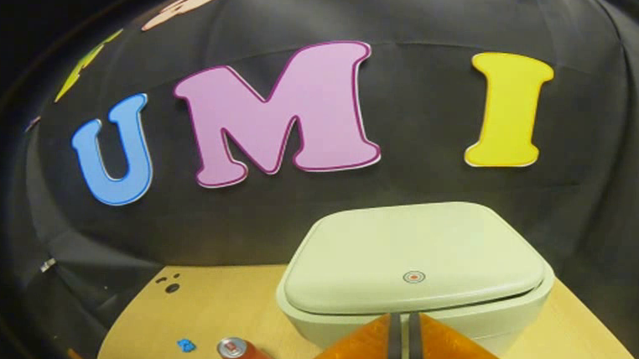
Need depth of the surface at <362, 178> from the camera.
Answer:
around 19.4 inches
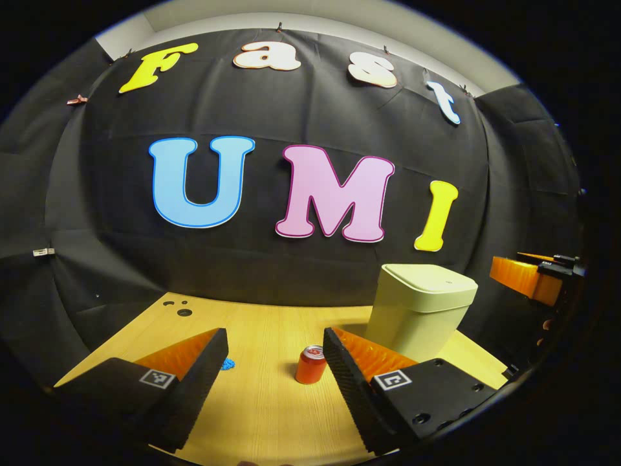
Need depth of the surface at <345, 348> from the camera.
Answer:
around 4.4 inches
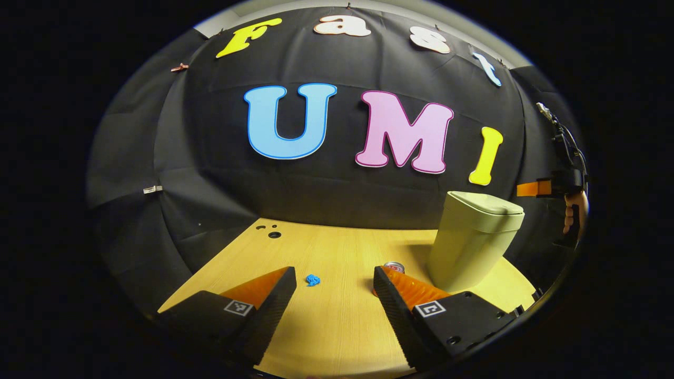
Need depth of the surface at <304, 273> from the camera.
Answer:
around 17.3 inches
